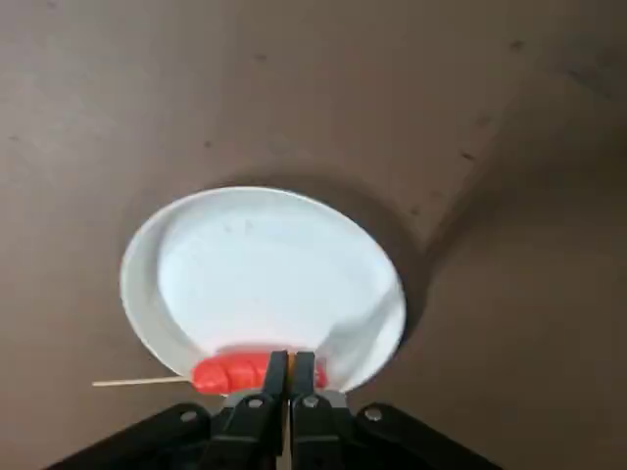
the spot at pixel 311,392 distance from lens:
5 inches
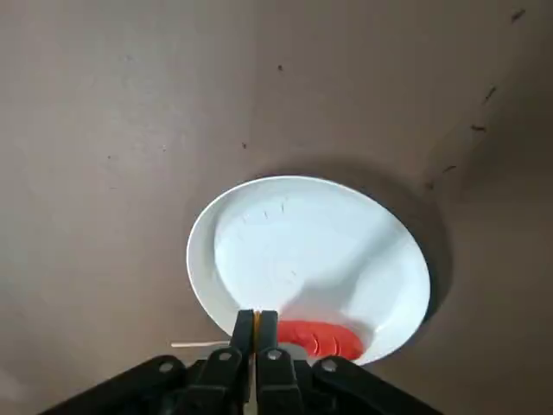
the white plate at 303,245 distance from lens:
10 inches
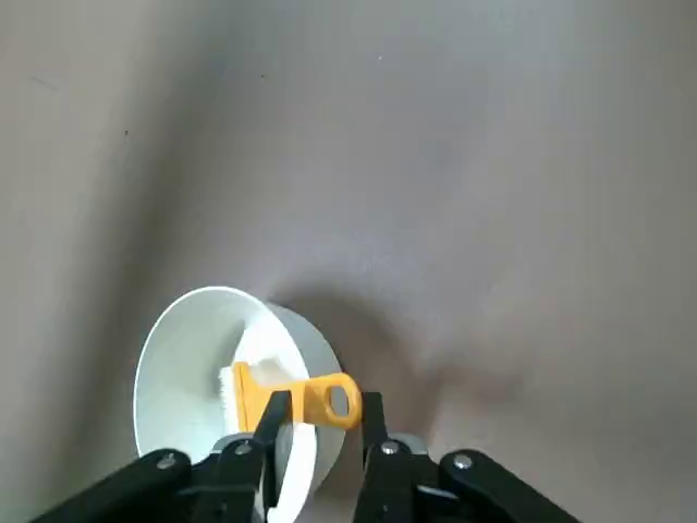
the spot at pixel 159,58 distance from lens:
12 inches
